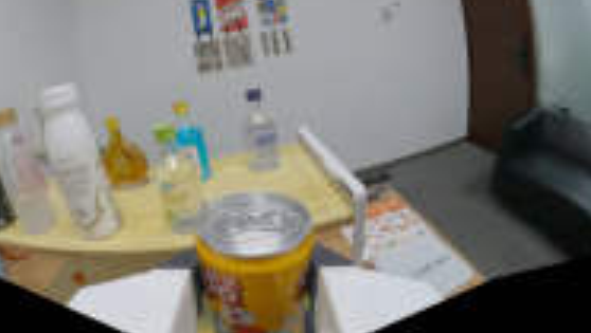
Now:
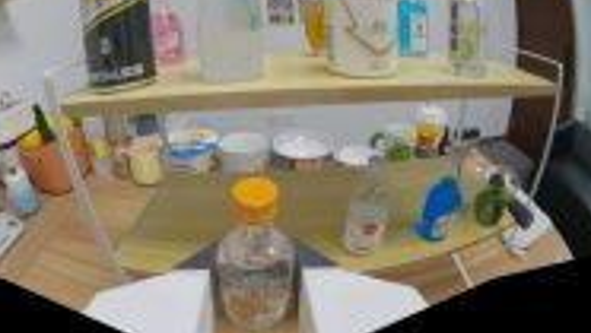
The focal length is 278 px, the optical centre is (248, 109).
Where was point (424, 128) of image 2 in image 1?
hidden
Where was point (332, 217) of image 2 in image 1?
hidden
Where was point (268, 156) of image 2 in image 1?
hidden
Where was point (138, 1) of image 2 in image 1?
out of view
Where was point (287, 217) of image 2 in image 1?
hidden
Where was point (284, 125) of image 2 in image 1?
hidden
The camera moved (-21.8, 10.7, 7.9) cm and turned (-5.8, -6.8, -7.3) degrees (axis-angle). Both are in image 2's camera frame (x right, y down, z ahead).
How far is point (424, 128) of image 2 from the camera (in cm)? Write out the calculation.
Match in image 1: hidden, so can't triangulate
Depth by eye ≈ 61.3 cm
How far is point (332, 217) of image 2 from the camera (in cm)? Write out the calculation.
Match in image 1: hidden, so can't triangulate
Depth by eye ≈ 28.4 cm
